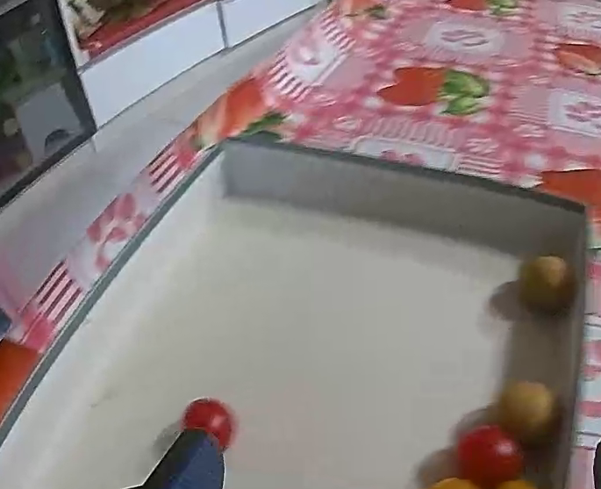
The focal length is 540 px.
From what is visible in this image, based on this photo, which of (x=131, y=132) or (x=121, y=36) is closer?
(x=121, y=36)

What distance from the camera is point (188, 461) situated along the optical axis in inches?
3.98

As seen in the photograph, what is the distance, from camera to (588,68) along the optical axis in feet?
1.430

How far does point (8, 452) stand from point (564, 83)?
0.471 metres

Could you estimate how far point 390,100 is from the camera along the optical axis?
408 mm

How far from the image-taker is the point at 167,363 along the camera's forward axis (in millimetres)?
248

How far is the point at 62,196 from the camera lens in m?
1.369

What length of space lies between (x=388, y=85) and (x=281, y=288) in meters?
0.232

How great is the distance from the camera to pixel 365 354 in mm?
237

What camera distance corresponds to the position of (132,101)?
1.578 metres

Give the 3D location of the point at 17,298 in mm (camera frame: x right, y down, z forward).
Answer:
(-609, 99, 1038)

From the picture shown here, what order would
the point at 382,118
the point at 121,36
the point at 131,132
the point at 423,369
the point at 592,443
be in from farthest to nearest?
the point at 131,132, the point at 121,36, the point at 382,118, the point at 423,369, the point at 592,443

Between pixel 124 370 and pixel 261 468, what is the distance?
0.088m

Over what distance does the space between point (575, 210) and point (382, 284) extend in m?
0.106

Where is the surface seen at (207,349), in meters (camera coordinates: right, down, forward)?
(-0.045, 0.048, 0.250)

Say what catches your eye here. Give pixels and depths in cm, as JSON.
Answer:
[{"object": "shallow white tray", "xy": [315, 320], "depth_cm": 25.5}, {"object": "strawberry-print tablecloth", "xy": [490, 101], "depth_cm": 39.5}]

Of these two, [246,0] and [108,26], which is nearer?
[108,26]

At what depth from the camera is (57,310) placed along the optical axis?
0.252m
